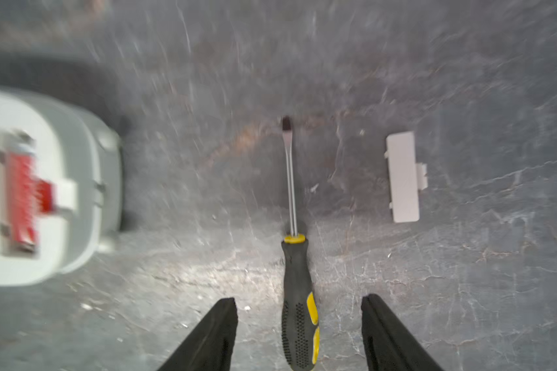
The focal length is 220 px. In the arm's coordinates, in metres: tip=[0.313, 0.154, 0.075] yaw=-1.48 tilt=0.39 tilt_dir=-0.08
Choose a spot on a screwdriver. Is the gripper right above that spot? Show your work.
Screwdriver: at (300, 314)
Where the gripper would land: (294, 267)
Error right in the image: about 0.003 m
Error up in the image: about -0.027 m
Image right, in the arm's axes = (cos(yaw), sin(yaw)) = (cos(-1.48), sin(-1.48)) = (0.091, -0.996)
Image up, in the arm's axes = (-sin(yaw), cos(yaw)) = (0.996, 0.091)
Move = error right * image right + error up * image up = 0.003 * (0.091, -0.996) + (-0.027) * (0.996, 0.091) = (-0.027, -0.005) m
Goal = tip + move = (0.313, 0.154) + (-0.027, -0.005) = (0.286, 0.149) m
Length of the move = sqrt((-0.027)^2 + (-0.005)^2) = 0.027 m
Lined up (within 0.02 m)? 0.027 >= 0.02, so no
